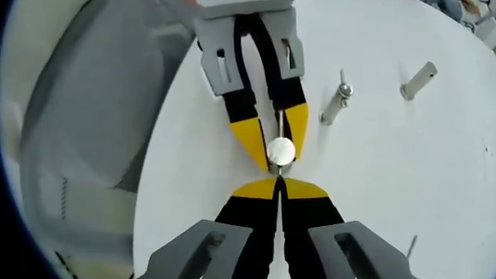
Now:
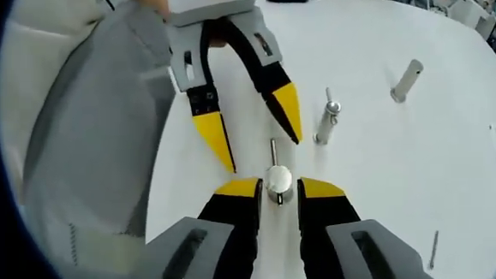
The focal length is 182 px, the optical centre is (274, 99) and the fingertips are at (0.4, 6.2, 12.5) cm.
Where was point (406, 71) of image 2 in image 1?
[419, 71]
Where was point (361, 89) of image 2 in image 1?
[373, 78]
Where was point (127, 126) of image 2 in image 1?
[132, 80]
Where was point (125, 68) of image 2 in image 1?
[138, 24]
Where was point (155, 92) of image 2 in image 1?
[165, 49]
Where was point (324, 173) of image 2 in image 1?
[323, 153]
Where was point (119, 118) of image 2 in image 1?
[125, 72]
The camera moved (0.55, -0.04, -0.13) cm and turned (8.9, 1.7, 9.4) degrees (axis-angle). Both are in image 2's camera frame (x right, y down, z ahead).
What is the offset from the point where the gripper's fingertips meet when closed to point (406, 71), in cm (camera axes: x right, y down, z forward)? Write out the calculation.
Same point in image 1: (419, 71)
Lens distortion: too large to triangulate
Estimated depth ≈ 18.6 cm
Right of the camera ≈ 16.8 cm
Down from the camera ≈ -3.6 cm
From the fingertips = (right, down, depth) - fingertips = (16.8, -3.6, 18.6) - (0.4, 6.2, 12.5) = (16.4, -9.8, 6.1) cm
Is that point where the fingertips would close? no
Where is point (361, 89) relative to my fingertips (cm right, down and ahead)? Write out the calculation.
Same point in image 1: (373, 78)
Lens distortion: too large to triangulate
Estimated depth ≈ 23.2 cm
Right of the camera ≈ 12.1 cm
Down from the camera ≈ -1.4 cm
From the fingertips = (right, down, depth) - fingertips = (12.1, -1.4, 23.2) - (0.4, 6.2, 12.5) = (11.7, -7.6, 10.7) cm
Is that point where the fingertips would close? no
